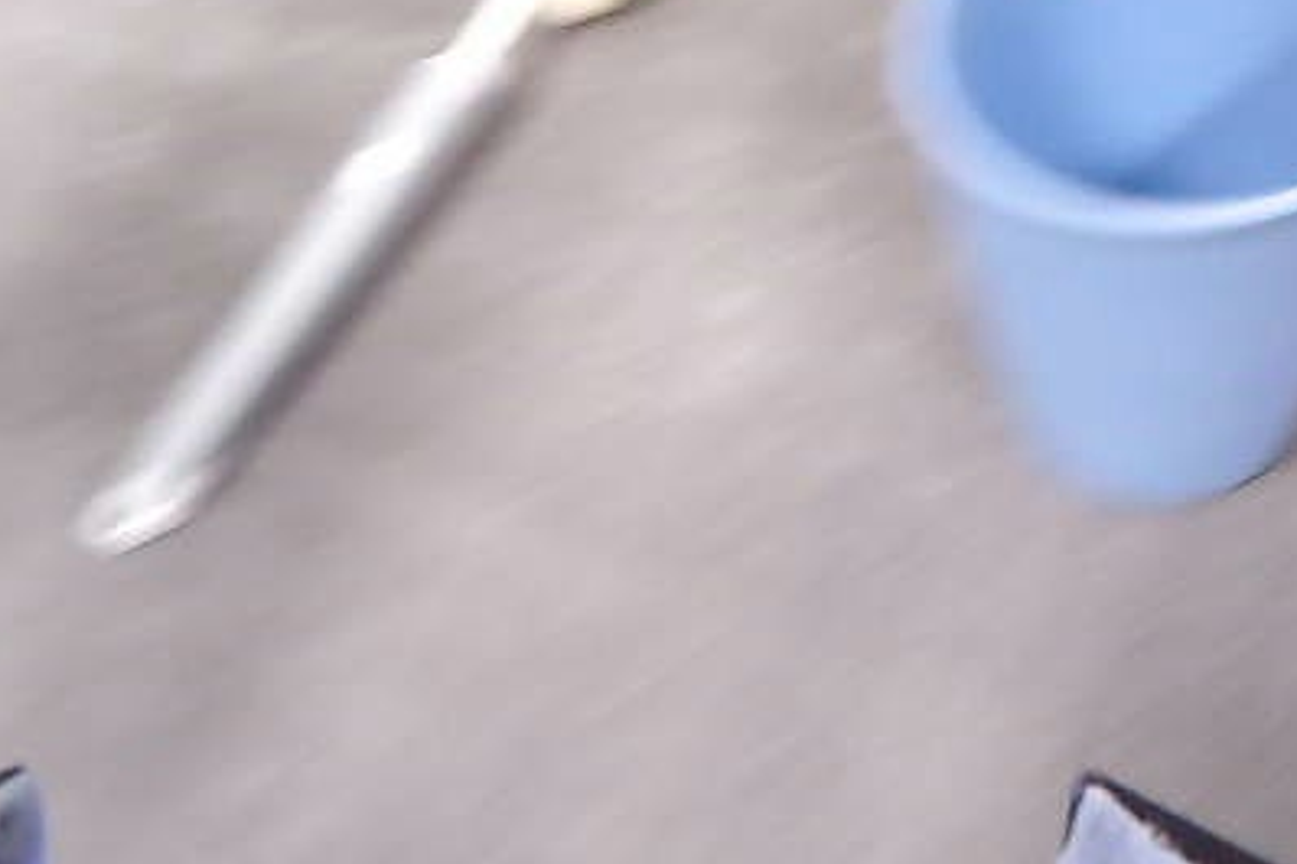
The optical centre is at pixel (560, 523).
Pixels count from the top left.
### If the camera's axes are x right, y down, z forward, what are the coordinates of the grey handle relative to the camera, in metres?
-0.030, -0.119, 0.411

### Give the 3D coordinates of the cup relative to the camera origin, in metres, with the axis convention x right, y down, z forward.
0.113, -0.083, 0.269

